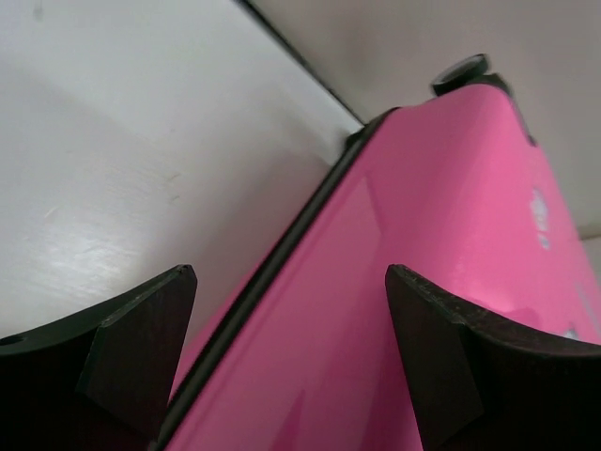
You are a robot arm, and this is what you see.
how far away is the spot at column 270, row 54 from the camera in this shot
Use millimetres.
~401 mm

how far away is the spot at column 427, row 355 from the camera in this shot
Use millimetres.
~100 mm

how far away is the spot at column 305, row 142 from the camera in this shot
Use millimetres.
~419 mm

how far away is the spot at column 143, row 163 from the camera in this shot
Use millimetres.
~268 mm

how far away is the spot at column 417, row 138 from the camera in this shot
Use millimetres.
~246 mm

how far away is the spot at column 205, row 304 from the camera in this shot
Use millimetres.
~285 mm

